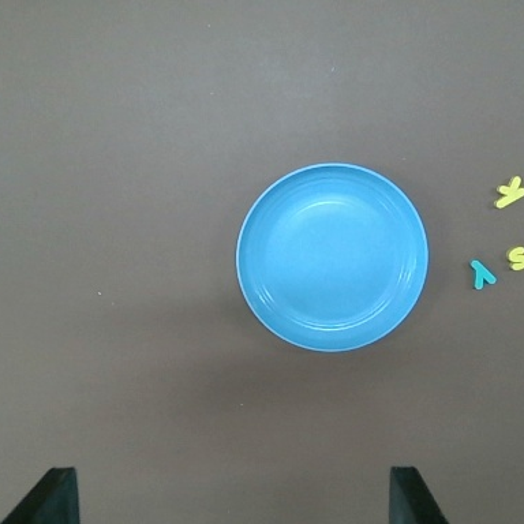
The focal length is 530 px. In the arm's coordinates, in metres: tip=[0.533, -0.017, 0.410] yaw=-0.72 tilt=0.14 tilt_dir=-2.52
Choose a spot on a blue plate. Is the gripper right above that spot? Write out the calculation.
Blue plate: pixel (333, 246)
Where the gripper would land: (270, 253)
Offset right in the picture ≈ 0.066 m
Offset up in the picture ≈ 0.006 m
Picture right, in the arm's axes = (cos(yaw), sin(yaw)) = (cos(-0.72), sin(-0.72)) = (0.752, -0.659)
Picture up, in the arm's axes = (-sin(yaw), cos(yaw)) = (0.659, 0.752)
Move = offset right × picture right + offset up × picture up = 0.066 × (0.752, -0.659) + 0.006 × (0.659, 0.752) = (0.054, -0.039) m
Target = tip + move = (0.533, -0.017) + (0.054, -0.039) = (0.587, -0.056) m
Length of the move = √(0.054² + (-0.039)²) = 0.067 m
Lined up (within 0.02 m)? 0.067 ≥ 0.02, so no
